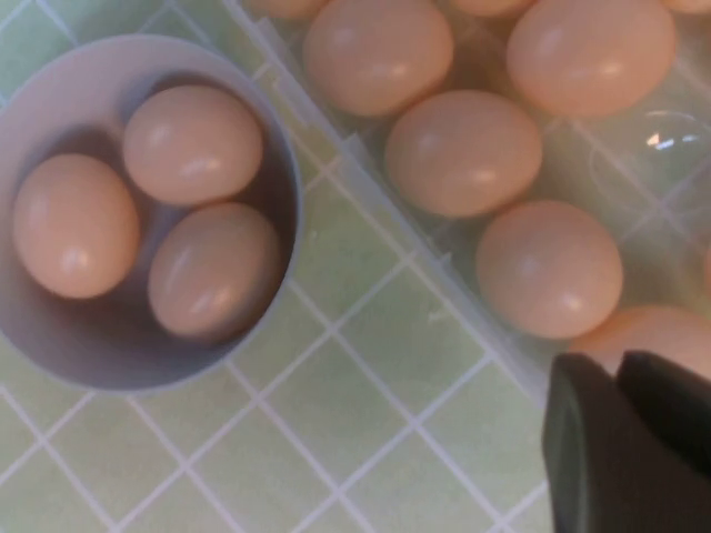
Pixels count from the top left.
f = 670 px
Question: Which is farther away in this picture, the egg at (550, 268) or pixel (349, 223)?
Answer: pixel (349, 223)

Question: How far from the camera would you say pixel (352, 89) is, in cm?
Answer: 23.5 cm

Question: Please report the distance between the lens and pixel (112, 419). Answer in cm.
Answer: 28.3 cm

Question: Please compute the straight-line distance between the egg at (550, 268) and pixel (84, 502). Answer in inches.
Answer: 8.3 in

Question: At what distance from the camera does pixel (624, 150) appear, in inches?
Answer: 10.0 in

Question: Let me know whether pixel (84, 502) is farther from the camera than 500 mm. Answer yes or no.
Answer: no

